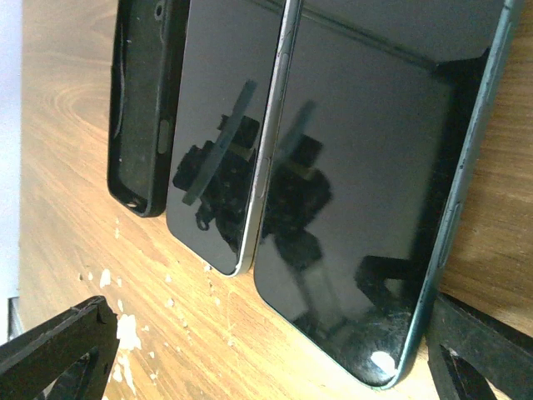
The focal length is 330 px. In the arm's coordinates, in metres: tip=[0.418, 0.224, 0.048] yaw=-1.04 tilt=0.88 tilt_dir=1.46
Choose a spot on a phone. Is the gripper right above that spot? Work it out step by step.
Phone: at (391, 83)
Where the gripper would land: (322, 295)
Gap right in the image: about 0.027 m
Gap up in the image: about 0.068 m
Image right, in the arm's axes = (cos(yaw), sin(yaw)) = (cos(-1.04), sin(-1.04)) = (0.506, -0.862)
Image up, in the arm's axes = (-sin(yaw), cos(yaw)) = (0.862, 0.506)
Move = gap right * image right + gap up * image up = 0.027 * (0.506, -0.862) + 0.068 * (0.862, 0.506) = (0.072, 0.011) m
New position = tip + move = (0.418, 0.224) + (0.072, 0.011) = (0.490, 0.235) m
Length of the move = sqrt(0.072^2 + 0.011^2) = 0.073 m
Lined up (within 0.02 m)? 0.073 >= 0.02, so no
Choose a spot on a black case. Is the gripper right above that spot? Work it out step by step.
Black case: at (151, 28)
Where the gripper would land: (322, 295)
Gap right in the image: about -0.125 m
Gap up in the image: about 0.144 m
Image right, in the arm's axes = (cos(yaw), sin(yaw)) = (cos(-1.04), sin(-1.04)) = (0.506, -0.862)
Image up, in the arm's axes = (-sin(yaw), cos(yaw)) = (0.862, 0.506)
Move = gap right * image right + gap up * image up = -0.125 * (0.506, -0.862) + 0.144 * (0.862, 0.506) = (0.061, 0.181) m
New position = tip + move = (0.418, 0.224) + (0.061, 0.181) = (0.479, 0.405) m
Length of the move = sqrt(0.061^2 + 0.181^2) = 0.191 m
Lined up (within 0.02 m)? 0.191 >= 0.02, so no
